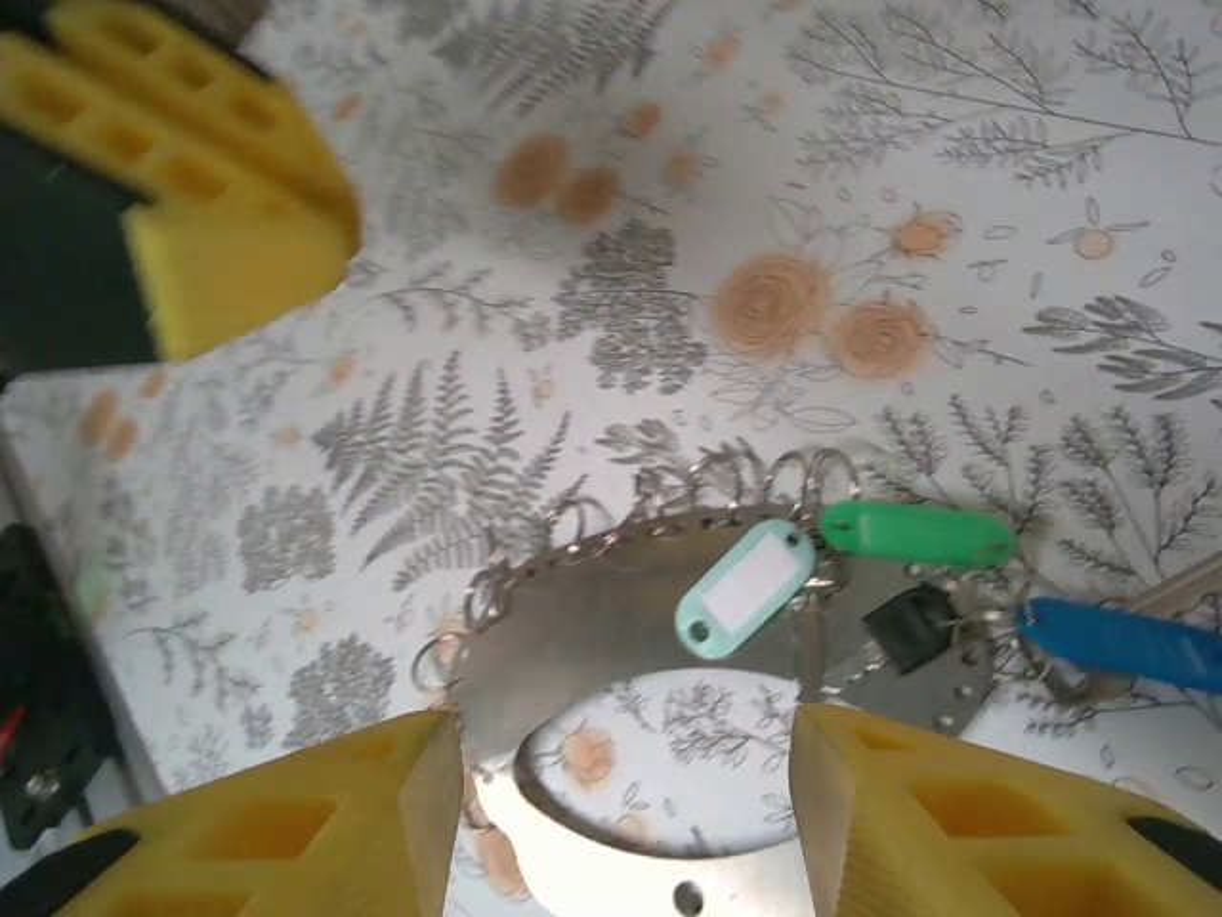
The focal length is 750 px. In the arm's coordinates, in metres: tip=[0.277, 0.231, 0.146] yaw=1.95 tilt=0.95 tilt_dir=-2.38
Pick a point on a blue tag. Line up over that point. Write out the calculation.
Blue tag: pixel (1177, 654)
Going straight down, the gripper lands at: (848, 762)
Offset right in the image ≈ 0.079 m
Offset up in the image ≈ 0.020 m
Image right, in the arm's axes = (cos(yaw), sin(yaw)) = (cos(1.95), sin(1.95)) = (-0.370, 0.929)
Image up, in the arm's axes = (-sin(yaw), cos(yaw)) = (-0.929, -0.370)
Move = offset right · image right + offset up · image up = 0.079 · (-0.370, 0.929) + 0.020 · (-0.929, -0.370) = (-0.048, 0.066) m
Target = tip + move = (0.277, 0.231) + (-0.048, 0.066) = (0.229, 0.297) m
Length of the move = √((-0.048)² + 0.066²) = 0.082 m
Lined up already (within 0.02 m)? 0.082 ≥ 0.02, so no
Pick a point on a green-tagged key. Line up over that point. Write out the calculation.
Green-tagged key: pixel (860, 526)
Going straight down, the gripper lands at: (848, 762)
Offset right in the image ≈ 0.015 m
Offset up in the image ≈ 0.060 m
Image right, in the arm's axes = (cos(yaw), sin(yaw)) = (cos(1.95), sin(1.95)) = (-0.370, 0.929)
Image up, in the arm's axes = (-sin(yaw), cos(yaw)) = (-0.929, -0.370)
Move = offset right · image right + offset up · image up = 0.015 · (-0.370, 0.929) + 0.060 · (-0.929, -0.370) = (-0.061, -0.008) m
Target = tip + move = (0.277, 0.231) + (-0.061, -0.008) = (0.216, 0.223) m
Length of the move = √((-0.061)² + (-0.008)²) = 0.062 m
Lined up already (within 0.02 m)? 0.062 ≥ 0.02, so no
